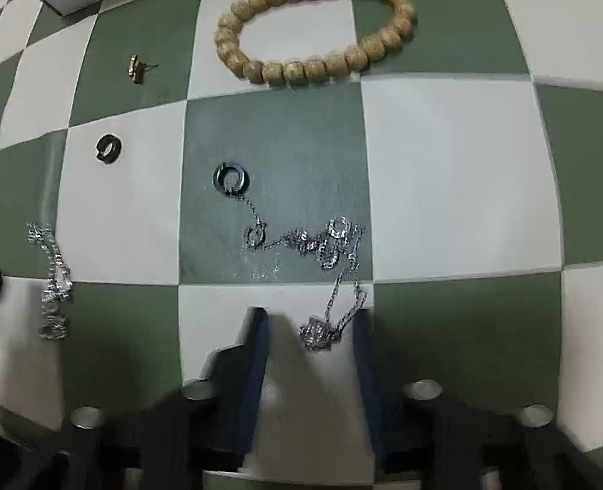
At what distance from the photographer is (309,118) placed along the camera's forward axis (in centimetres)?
13.8

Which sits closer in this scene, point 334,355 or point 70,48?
point 334,355

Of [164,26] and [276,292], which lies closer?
[276,292]

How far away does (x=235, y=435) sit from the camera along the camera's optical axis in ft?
0.21

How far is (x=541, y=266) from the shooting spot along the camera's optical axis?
0.387ft

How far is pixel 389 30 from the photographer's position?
0.13 m

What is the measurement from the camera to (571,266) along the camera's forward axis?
0.12m

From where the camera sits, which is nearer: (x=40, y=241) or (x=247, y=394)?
(x=247, y=394)

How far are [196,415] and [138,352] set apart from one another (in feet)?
0.29

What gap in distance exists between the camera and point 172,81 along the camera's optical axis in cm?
15.2

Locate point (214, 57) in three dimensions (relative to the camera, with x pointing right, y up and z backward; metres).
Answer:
(-0.040, 0.084, -0.149)

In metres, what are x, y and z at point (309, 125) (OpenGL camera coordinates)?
(0.003, 0.046, -0.138)

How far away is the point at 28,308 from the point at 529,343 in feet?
0.76

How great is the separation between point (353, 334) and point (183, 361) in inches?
2.74

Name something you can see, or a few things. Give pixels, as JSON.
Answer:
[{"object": "attached ring", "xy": [231, 179]}, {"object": "wooden bead bracelet", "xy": [316, 32]}]

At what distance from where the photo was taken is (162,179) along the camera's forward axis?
0.482 ft

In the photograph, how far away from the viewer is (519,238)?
0.395 ft

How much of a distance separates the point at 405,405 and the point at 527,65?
5.63 inches
